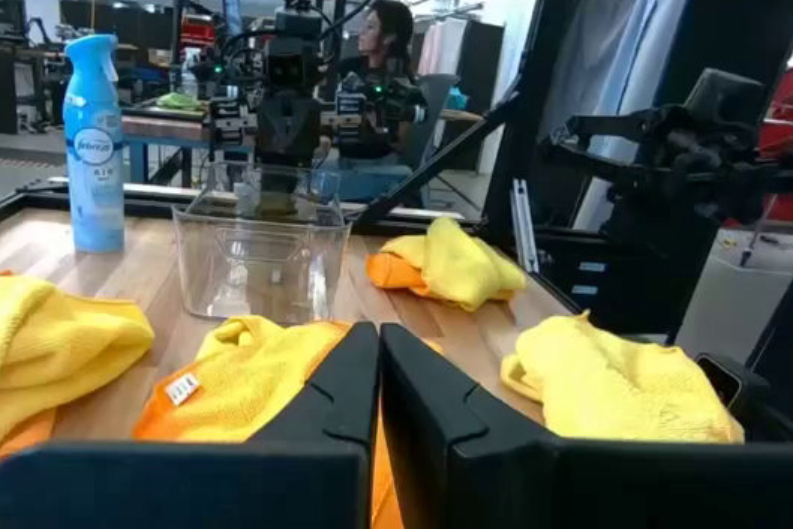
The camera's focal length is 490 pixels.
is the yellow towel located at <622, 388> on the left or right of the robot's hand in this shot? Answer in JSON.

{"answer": "right"}

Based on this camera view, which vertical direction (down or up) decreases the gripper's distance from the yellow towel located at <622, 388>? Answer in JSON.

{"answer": "down"}

